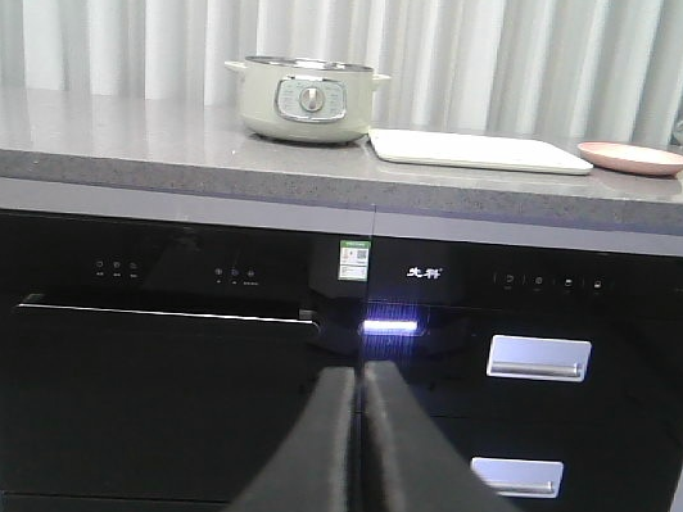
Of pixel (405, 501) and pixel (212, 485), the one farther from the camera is pixel (212, 485).
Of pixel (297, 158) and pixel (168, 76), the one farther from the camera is pixel (168, 76).
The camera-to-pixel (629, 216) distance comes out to 0.93m.
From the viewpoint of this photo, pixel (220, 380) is 1.02m away.
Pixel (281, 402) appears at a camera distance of 1.04m.
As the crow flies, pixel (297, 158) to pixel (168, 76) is 0.66m.
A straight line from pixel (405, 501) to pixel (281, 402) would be 1.00m long.
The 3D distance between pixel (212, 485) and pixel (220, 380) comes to 0.21m.
